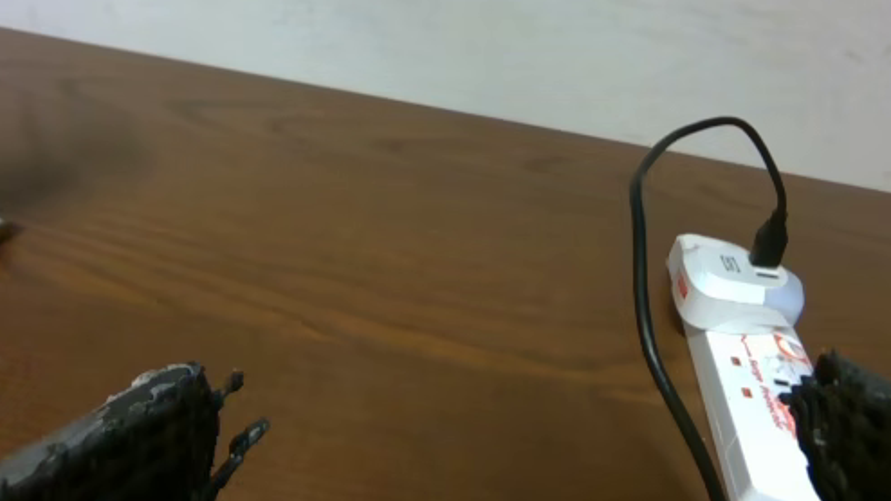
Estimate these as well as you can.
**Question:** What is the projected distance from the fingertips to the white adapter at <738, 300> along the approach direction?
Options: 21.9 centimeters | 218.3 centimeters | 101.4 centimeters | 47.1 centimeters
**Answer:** 21.9 centimeters

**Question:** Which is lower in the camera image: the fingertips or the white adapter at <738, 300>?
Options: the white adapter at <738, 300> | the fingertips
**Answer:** the fingertips

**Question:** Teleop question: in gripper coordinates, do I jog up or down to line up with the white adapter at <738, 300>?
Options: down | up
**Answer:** down

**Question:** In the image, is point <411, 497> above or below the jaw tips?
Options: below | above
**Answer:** below

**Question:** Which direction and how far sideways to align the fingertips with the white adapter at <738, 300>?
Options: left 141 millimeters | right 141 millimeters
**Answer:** right 141 millimeters

